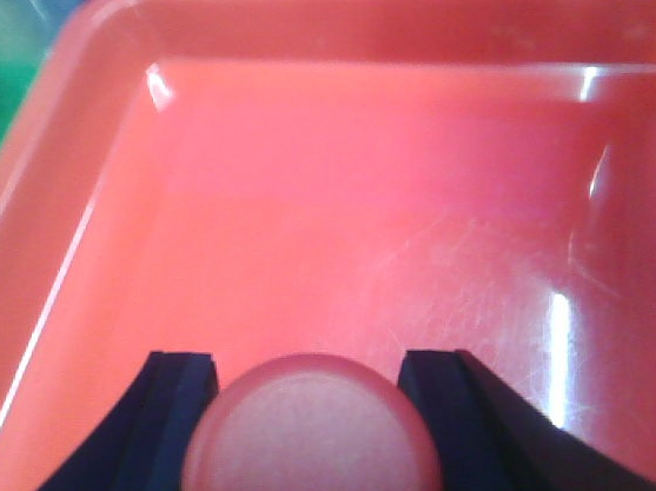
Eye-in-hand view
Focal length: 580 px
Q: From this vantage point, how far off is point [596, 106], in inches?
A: 8.2 in.
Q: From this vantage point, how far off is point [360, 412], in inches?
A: 3.3 in.
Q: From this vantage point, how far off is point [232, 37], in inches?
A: 9.4 in.
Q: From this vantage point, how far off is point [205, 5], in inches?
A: 9.1 in.
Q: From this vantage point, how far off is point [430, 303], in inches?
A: 7.4 in.
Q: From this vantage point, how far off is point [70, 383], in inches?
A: 7.8 in.
